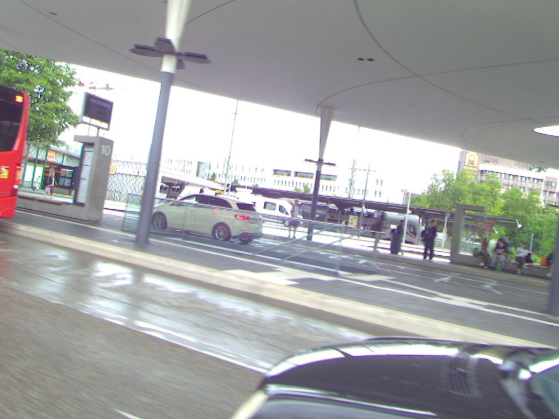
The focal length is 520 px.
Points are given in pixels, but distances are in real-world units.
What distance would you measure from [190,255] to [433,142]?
25.7 metres

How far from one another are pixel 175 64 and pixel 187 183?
49.9 meters

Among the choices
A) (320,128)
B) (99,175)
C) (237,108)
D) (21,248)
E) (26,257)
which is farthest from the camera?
(237,108)

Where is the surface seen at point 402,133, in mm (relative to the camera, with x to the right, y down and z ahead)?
(7198, -4316, 30511)

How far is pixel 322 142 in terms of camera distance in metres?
26.7

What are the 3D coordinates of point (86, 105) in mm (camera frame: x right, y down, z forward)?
(-5907, -3049, 15477)

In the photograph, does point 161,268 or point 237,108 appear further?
point 237,108

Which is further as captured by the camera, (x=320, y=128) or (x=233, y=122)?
(x=233, y=122)

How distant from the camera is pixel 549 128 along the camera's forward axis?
28272 mm

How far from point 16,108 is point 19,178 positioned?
4.67 ft

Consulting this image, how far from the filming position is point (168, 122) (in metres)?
11.6

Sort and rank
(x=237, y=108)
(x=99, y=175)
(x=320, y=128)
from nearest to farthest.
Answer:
(x=99, y=175) < (x=320, y=128) < (x=237, y=108)

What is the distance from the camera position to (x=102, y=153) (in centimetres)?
1543

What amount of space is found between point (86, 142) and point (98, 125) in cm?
69

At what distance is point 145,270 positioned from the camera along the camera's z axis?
9.09 metres

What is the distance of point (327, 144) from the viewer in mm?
26824

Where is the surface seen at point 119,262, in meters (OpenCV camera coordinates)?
(-2.95, 0.94, 9.41)

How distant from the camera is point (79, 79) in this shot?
3915 centimetres

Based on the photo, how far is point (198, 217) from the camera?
17.8 metres

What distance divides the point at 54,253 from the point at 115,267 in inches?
77.1

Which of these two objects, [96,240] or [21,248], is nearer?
[21,248]

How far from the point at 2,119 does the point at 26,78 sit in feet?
97.0

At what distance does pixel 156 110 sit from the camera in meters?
11.4
